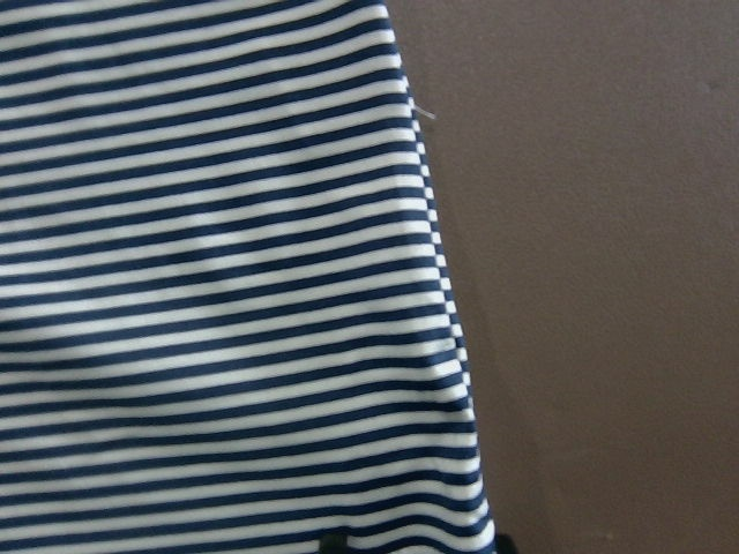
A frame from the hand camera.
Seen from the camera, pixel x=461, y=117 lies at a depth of 5.9 in.
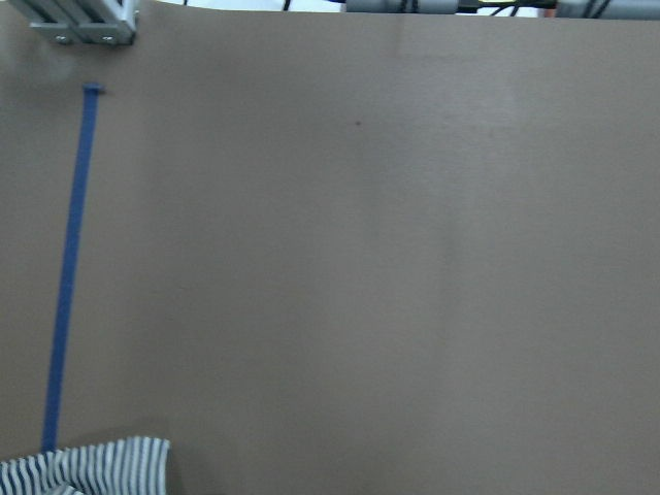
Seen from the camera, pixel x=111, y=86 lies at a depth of 13.0 in.
